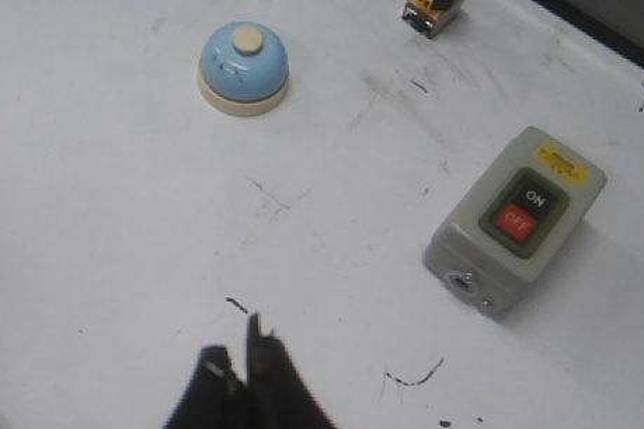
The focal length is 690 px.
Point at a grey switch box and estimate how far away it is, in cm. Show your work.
Position in the image: (511, 223)
Endpoints: (457, 294), (567, 147)
Size in the image = sqrt((567 - 457)^2 + (294 - 147)^2) = 184 px
Real size: about 10.6 cm
Depth = focal length * real size / size in the image = 690 * 10.6 / 184 = 39.8 cm
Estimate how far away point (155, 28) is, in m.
0.490
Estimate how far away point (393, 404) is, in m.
0.378
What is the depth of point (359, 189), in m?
0.441
